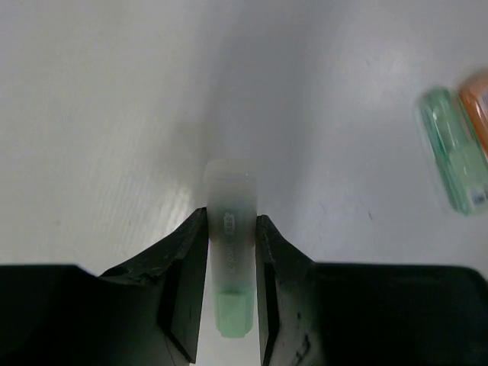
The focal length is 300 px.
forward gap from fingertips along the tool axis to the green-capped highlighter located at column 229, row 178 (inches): 0.3
